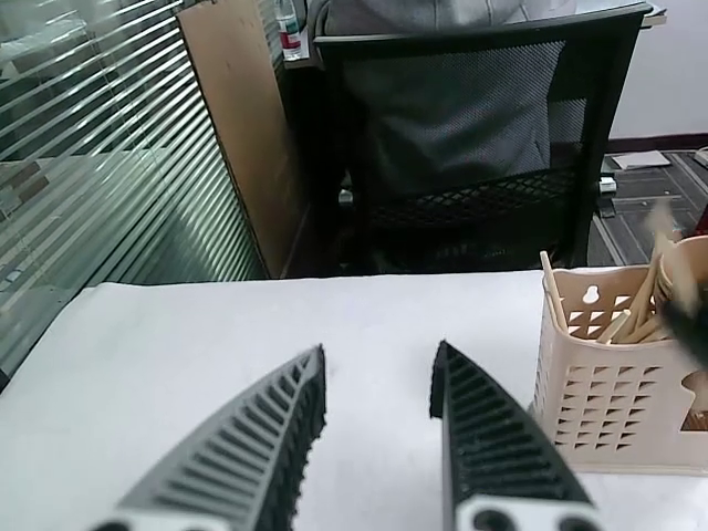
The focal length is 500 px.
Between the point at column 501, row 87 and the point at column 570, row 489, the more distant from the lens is the point at column 501, row 87.
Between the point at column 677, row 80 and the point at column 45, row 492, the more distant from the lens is the point at column 677, row 80.
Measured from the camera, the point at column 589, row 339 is 16.0 inches away.
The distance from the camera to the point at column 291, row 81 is 64.4 inches.
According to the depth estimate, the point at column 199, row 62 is 41.4 inches from the camera.
